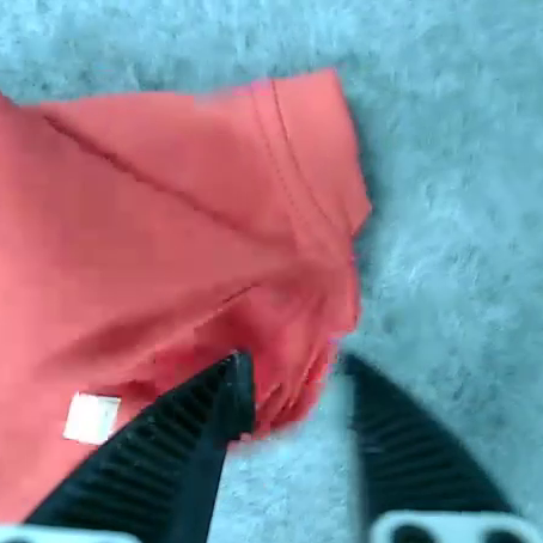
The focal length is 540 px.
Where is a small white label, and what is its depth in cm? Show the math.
Location: (89, 418)
Endpoints: (67, 413), (117, 423)
Size in the image = sqrt((117 - 67)^2 + (423 - 413)^2) = 51 px
Real size ≈ 1.6 cm
Distance = focal length * real size / size in the image = 540 * 1.6 / 51 = 16.9 cm
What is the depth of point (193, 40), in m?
0.181
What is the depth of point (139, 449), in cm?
9.8
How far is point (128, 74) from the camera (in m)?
0.184
